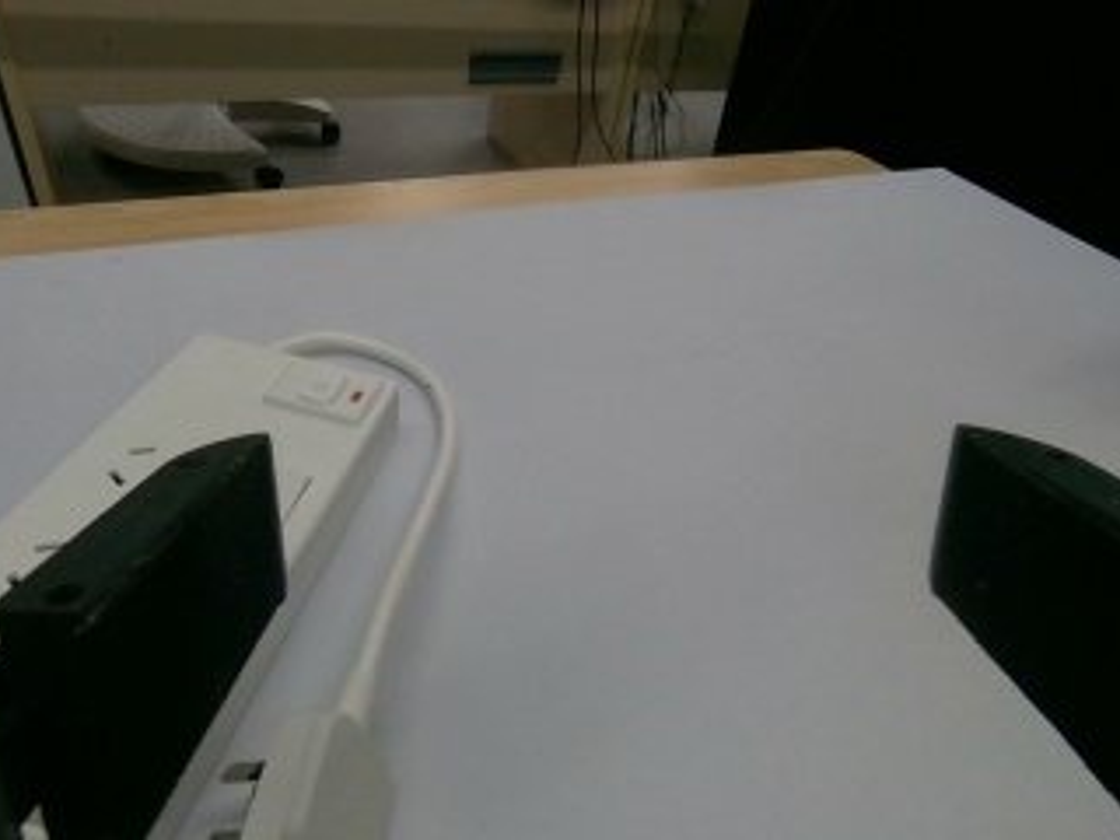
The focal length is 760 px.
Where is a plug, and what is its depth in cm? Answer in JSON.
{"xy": [323, 792], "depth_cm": 16.5}
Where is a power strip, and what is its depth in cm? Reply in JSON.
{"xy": [232, 390], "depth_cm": 28.3}
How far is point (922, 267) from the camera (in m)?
0.518
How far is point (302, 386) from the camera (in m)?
0.286
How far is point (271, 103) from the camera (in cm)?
196.2
